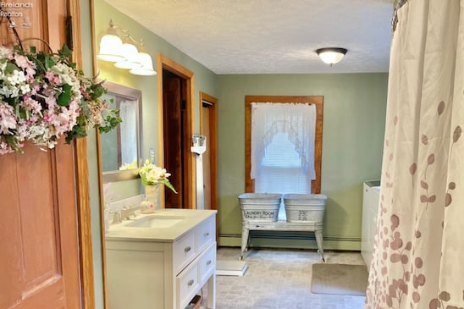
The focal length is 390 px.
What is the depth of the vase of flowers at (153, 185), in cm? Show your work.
Endpoints: (148, 160), (149, 211)
Actual size ≈ 36.3 cm
Size in pixels = √((149 − 148)² + (211 − 160)²) = 51 px
Depth = focal length × actual size / size in pixels = 390 × 36.3 / 51 = 277.6 cm
